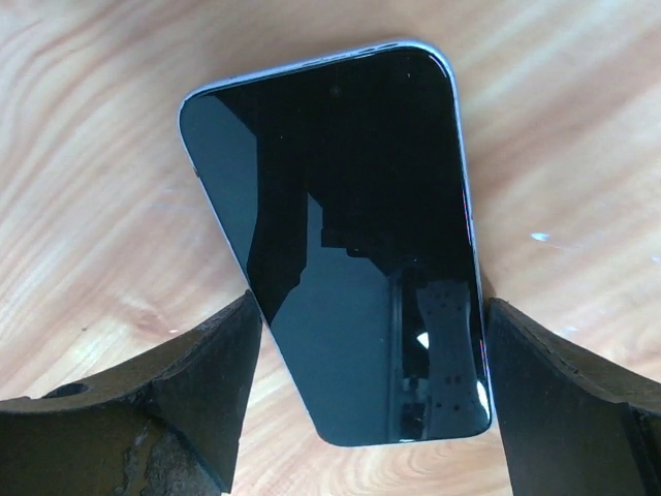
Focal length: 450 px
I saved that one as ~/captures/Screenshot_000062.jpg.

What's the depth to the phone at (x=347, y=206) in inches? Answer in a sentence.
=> The camera sees the phone at (x=347, y=206) at a depth of 4.9 in.
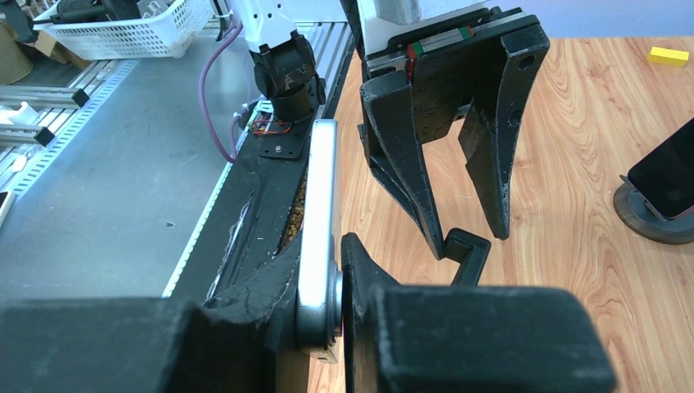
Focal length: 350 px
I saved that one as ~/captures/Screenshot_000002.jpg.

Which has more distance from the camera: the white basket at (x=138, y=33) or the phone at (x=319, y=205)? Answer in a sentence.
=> Ranking the phone at (x=319, y=205) and the white basket at (x=138, y=33) by depth, the farther comes out as the white basket.
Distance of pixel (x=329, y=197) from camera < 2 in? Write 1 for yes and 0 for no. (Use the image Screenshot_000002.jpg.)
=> 0
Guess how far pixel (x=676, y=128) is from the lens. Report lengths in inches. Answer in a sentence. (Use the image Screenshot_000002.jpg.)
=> Pixel (x=676, y=128) is at a depth of 19.7 in.
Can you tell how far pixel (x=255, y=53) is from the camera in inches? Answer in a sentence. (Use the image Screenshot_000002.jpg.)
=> The distance between the lens and pixel (x=255, y=53) is 19.1 in.
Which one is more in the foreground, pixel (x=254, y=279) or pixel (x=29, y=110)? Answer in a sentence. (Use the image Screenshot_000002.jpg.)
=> Looking at pixel (x=254, y=279) and pixel (x=29, y=110), what sits nearer the lens is pixel (x=254, y=279).
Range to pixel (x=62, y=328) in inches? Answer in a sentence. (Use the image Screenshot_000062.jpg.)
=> The camera is separated from pixel (x=62, y=328) by 7.2 in.
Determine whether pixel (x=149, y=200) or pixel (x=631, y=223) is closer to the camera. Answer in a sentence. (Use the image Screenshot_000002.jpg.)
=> Comparing pixel (x=149, y=200) and pixel (x=631, y=223), the smaller distance from the camera belongs to pixel (x=631, y=223).
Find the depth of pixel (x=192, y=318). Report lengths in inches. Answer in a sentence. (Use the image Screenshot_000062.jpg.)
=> Seen from the camera, pixel (x=192, y=318) lies at a depth of 6.7 in.
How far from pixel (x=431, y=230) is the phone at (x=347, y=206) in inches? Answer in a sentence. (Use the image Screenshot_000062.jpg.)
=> The real-world distance between the phone at (x=347, y=206) and pixel (x=431, y=230) is approximately 1.0 in.
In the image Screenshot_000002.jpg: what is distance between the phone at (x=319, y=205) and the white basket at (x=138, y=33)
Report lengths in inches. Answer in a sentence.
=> Going straight from the phone at (x=319, y=205) to the white basket at (x=138, y=33) covers 31.9 in.
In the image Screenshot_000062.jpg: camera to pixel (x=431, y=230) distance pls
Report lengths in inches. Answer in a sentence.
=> The depth of pixel (x=431, y=230) is 4.9 in.
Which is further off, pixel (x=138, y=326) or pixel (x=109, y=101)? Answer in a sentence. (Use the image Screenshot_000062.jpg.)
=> Comparing pixel (x=138, y=326) with pixel (x=109, y=101), the object at greater depth is pixel (x=138, y=326).
